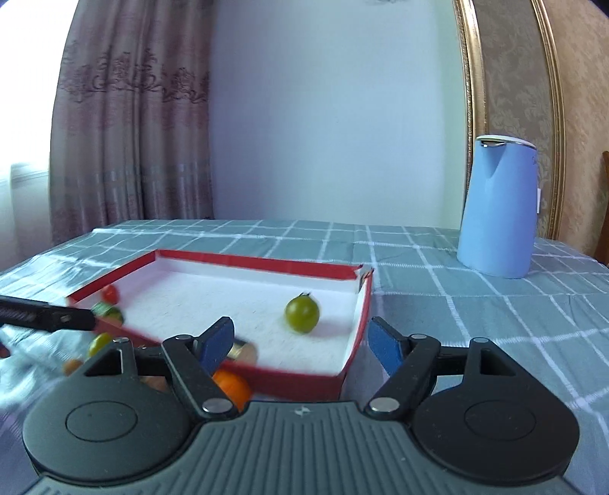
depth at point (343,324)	282 millimetres
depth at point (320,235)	601 millimetres
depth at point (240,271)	378 millimetres
